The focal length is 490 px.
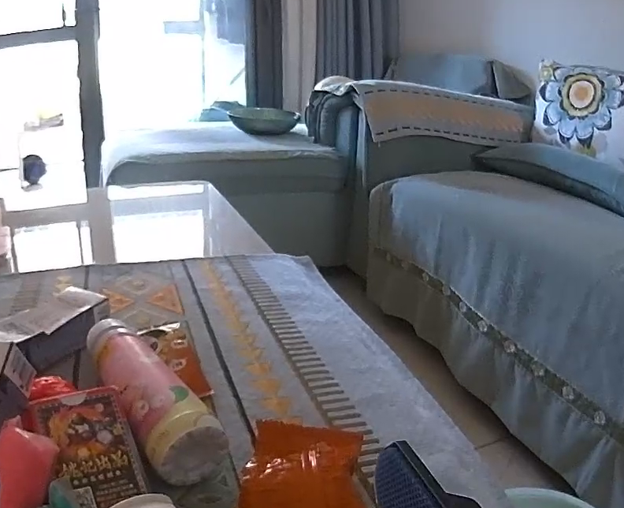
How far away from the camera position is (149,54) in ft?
8.274

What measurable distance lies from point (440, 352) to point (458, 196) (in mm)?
368

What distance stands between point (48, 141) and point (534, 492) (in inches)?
140.74

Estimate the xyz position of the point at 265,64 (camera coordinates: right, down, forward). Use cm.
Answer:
(-21.2, -105.7, 256.1)

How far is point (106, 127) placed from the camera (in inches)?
91.67

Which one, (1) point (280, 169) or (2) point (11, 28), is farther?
(2) point (11, 28)

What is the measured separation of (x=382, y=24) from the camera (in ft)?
8.313

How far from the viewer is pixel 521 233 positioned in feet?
2.998

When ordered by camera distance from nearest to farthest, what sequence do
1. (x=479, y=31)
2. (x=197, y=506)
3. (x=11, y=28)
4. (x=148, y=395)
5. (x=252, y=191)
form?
(x=197, y=506) < (x=148, y=395) < (x=252, y=191) < (x=479, y=31) < (x=11, y=28)

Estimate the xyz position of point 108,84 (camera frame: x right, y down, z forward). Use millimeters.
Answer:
(-1062, -967, 2398)

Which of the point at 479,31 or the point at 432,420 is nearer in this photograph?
the point at 432,420

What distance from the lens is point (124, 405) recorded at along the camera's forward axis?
0.289 meters

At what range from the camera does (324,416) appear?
0.362m

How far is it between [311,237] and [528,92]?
1.164 meters

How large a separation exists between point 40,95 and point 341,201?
278.3 cm

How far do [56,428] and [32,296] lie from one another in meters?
0.323

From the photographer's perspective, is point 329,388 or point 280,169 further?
point 280,169

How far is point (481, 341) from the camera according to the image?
989 mm

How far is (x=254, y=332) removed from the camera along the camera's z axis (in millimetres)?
475

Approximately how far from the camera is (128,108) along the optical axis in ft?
8.336

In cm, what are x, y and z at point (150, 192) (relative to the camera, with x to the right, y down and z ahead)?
(-35.7, -14.3, 104.8)

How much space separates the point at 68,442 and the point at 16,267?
451mm

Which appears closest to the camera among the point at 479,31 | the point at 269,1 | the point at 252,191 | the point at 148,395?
the point at 148,395
